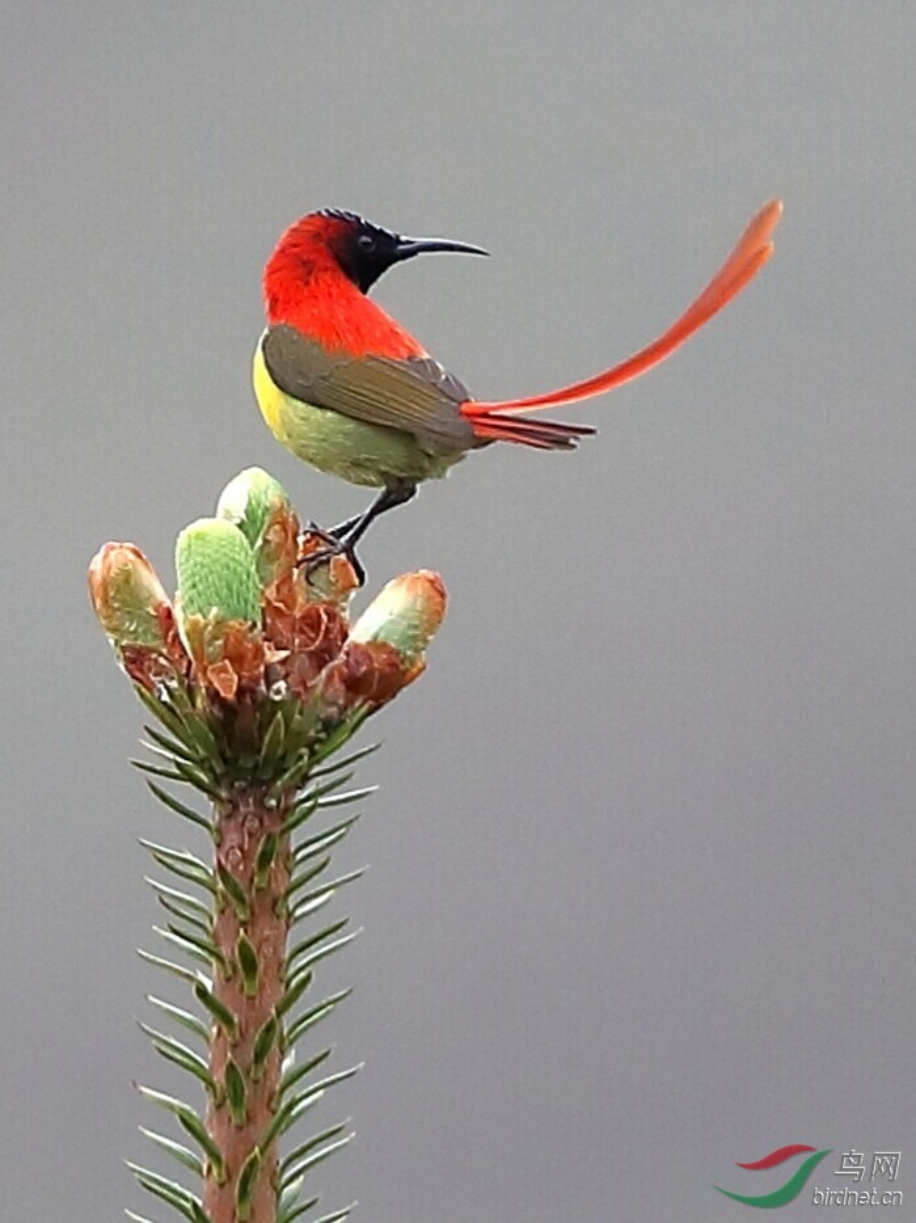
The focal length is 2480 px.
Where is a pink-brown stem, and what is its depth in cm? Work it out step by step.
Position in the image: (247, 1009)
Edges: (235, 1222), (254, 789)
Apparent size = sqrt((254 - 235)^2 + (1222 - 789)^2) = 433 px
Actual size ≈ 9.5 cm
Distance from the camera = focal length * actual size / apparent size = 2480 * 9.5 / 433 = 54.4 cm
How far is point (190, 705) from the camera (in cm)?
54.2
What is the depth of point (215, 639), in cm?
52.9
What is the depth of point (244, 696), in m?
0.535
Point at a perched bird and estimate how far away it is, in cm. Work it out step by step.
Position in the image: (392, 374)
Edges: (254, 382), (750, 279)
Apparent size = sqrt((750 - 254)^2 + (382 - 279)^2) = 507 px
Actual size ≈ 13.6 cm
Distance from the camera = focal length * actual size / apparent size = 2480 * 13.6 / 507 = 66.5 cm
